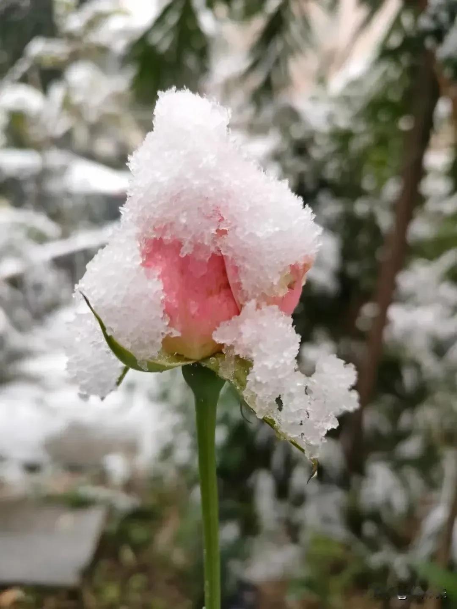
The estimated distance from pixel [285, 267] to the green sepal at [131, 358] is 4.0 centimeters.
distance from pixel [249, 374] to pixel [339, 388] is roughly 2.8 centimeters
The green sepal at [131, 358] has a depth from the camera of 18.3 centimeters.
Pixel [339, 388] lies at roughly 19.9 centimeters from the camera.
